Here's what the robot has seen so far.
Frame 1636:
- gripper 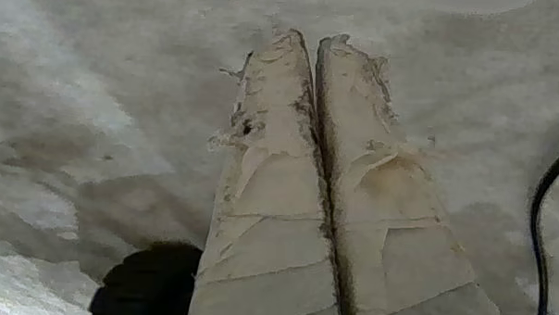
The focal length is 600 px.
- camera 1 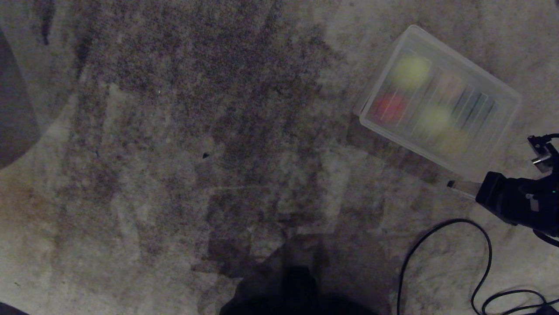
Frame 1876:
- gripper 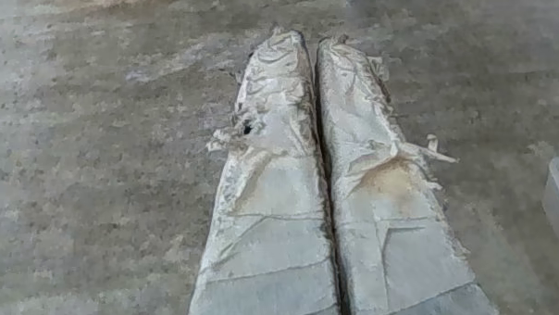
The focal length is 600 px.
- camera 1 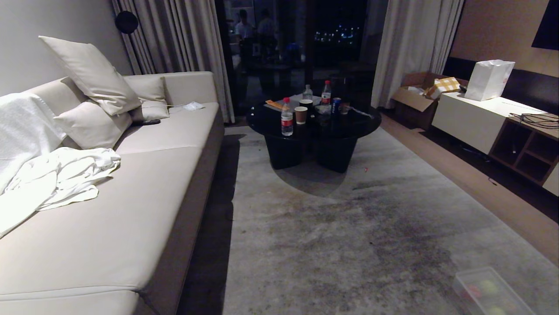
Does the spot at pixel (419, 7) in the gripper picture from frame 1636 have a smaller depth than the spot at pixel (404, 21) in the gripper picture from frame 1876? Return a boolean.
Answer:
true
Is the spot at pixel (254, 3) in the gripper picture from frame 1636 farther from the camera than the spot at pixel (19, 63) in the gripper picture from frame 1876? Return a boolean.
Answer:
false
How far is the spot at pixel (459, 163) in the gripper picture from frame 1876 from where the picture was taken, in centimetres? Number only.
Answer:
87.0
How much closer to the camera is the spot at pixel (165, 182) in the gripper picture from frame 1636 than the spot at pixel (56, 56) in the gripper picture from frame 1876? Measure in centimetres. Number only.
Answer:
65.3
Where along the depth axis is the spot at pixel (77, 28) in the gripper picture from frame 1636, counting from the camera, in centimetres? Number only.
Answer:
26.2
